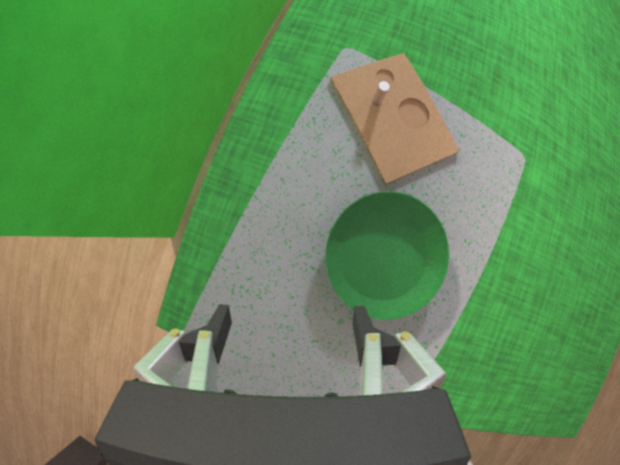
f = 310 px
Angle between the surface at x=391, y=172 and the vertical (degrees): 90 deg
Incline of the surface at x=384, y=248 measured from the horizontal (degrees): 0 deg
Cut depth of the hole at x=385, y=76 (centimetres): 0.4 cm
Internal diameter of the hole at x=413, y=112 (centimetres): 3.6 cm
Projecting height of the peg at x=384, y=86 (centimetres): 3.8 cm
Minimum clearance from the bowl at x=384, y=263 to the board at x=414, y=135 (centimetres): 1.8 cm
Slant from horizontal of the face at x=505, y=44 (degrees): 0 deg
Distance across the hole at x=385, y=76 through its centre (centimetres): 2.1 cm
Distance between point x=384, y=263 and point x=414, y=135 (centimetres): 13.9 cm
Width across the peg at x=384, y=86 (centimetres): 1.0 cm
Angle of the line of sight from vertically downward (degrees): 1 deg
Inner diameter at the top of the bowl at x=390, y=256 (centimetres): 11.9 cm
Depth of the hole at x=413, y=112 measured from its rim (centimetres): 0.5 cm
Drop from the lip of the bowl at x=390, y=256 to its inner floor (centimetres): 2.3 cm
